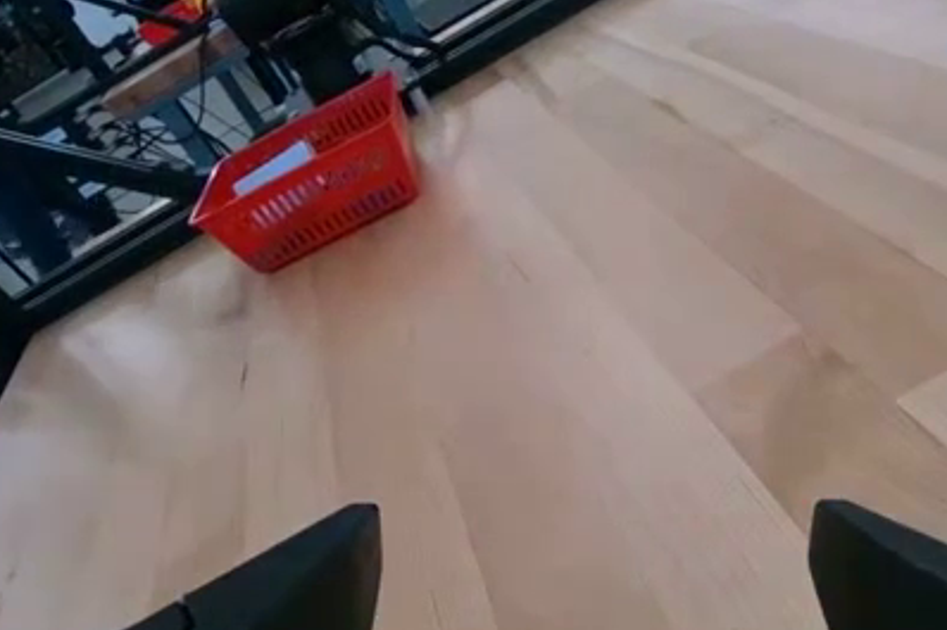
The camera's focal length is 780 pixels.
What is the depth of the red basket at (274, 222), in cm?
51.3
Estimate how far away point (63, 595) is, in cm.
36.1
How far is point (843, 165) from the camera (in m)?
0.337
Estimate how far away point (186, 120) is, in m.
1.899
